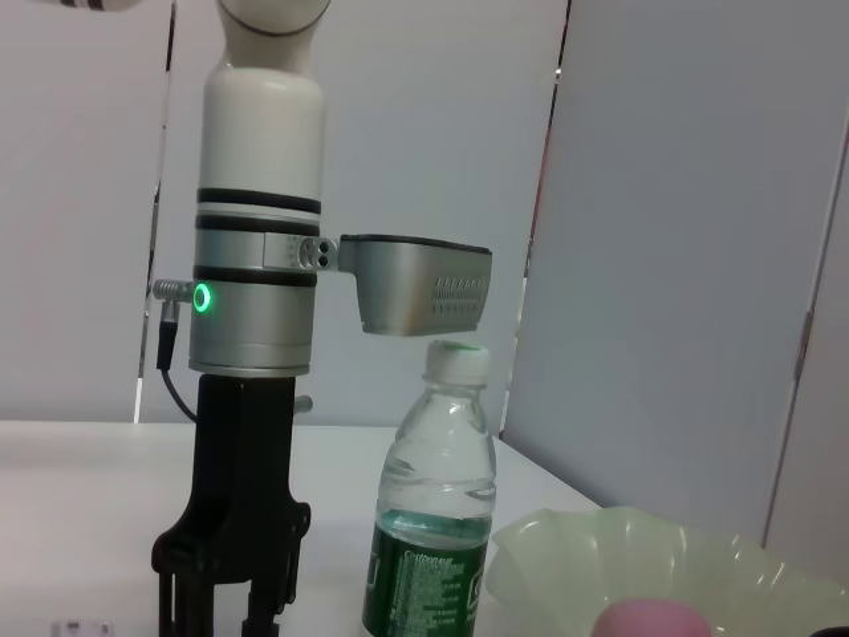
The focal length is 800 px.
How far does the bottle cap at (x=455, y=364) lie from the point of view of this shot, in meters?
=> Approx. 0.394 meters
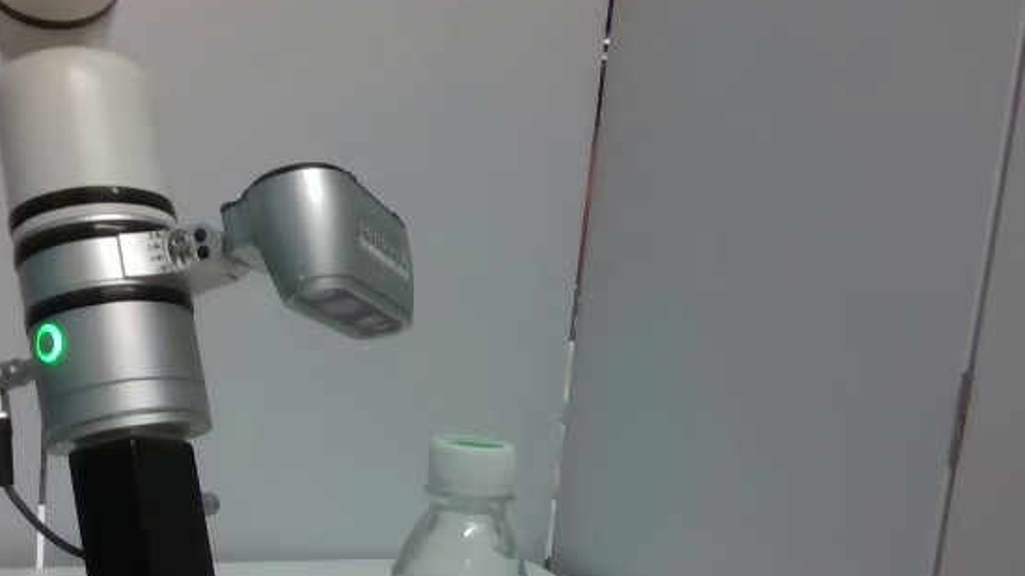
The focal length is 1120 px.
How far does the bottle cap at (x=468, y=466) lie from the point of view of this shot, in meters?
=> Approx. 0.397 meters
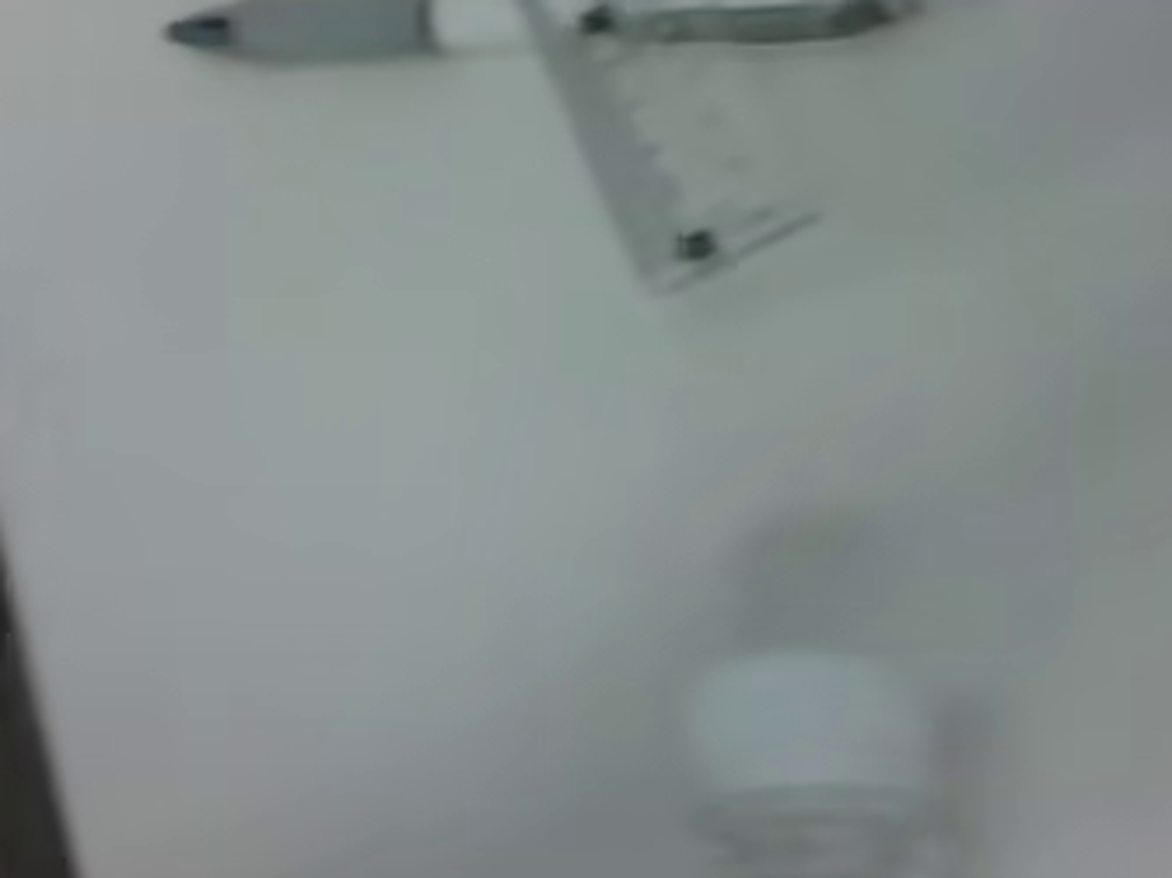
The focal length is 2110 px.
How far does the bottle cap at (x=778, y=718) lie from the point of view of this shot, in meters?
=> Approx. 0.300 meters
